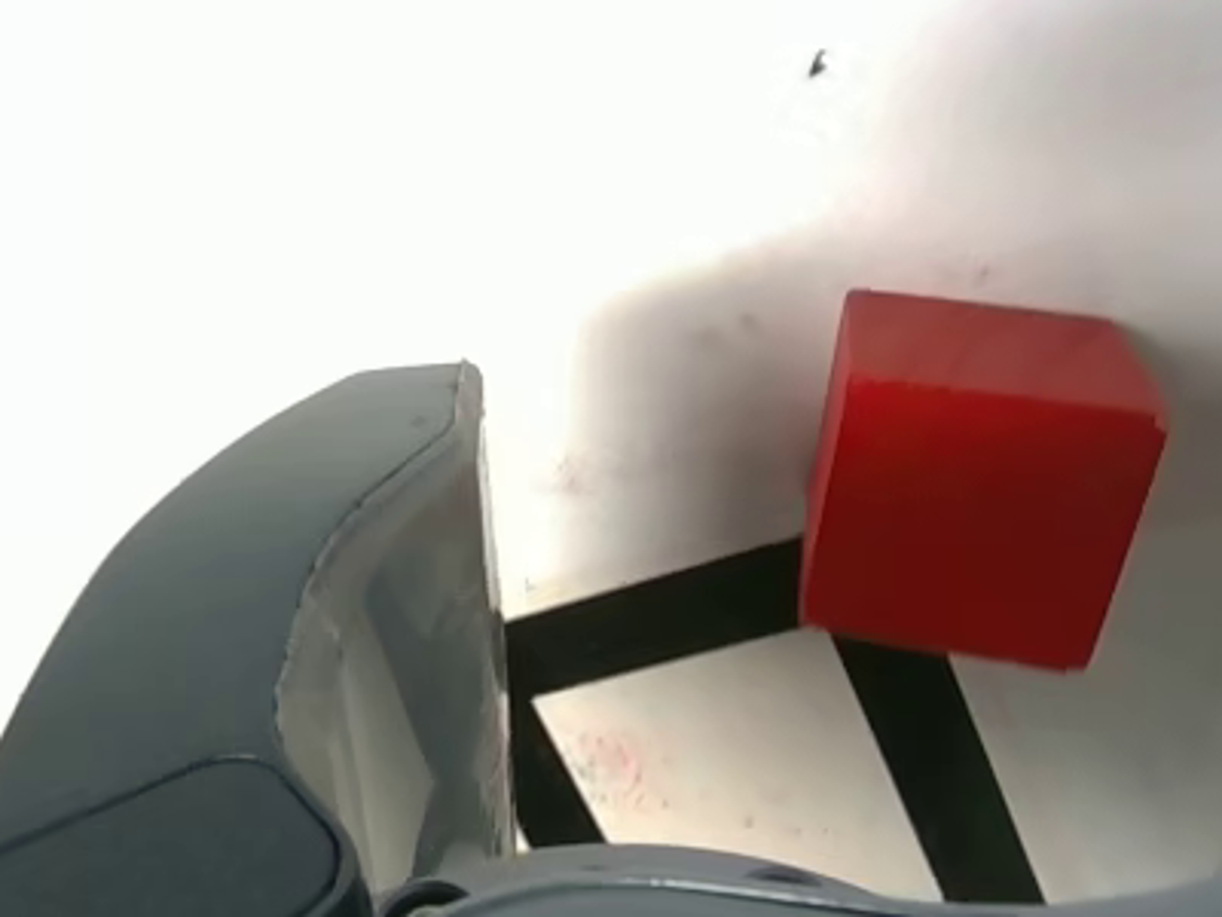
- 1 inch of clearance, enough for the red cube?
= No
